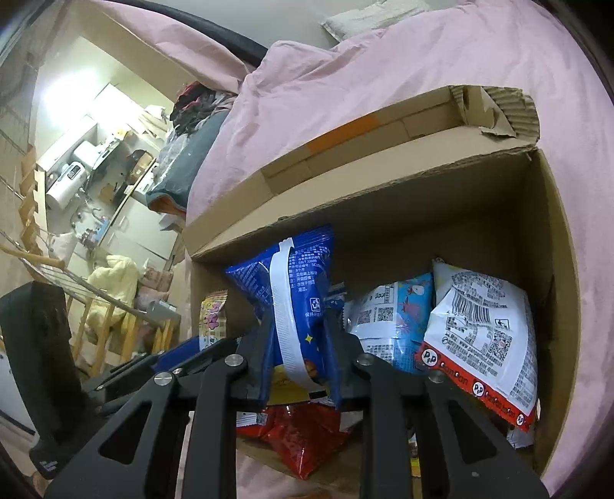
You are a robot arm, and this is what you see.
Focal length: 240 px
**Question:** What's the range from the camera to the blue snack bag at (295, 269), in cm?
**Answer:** 11.9 cm.

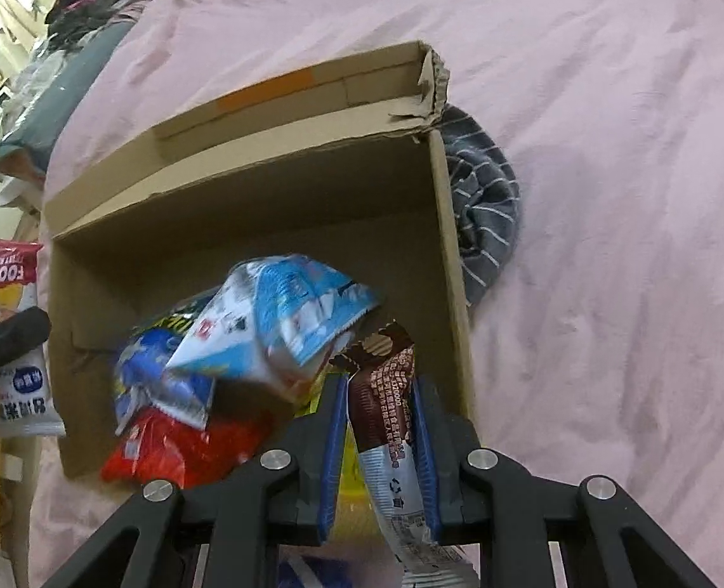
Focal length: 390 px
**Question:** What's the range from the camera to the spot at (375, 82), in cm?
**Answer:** 30.1 cm.

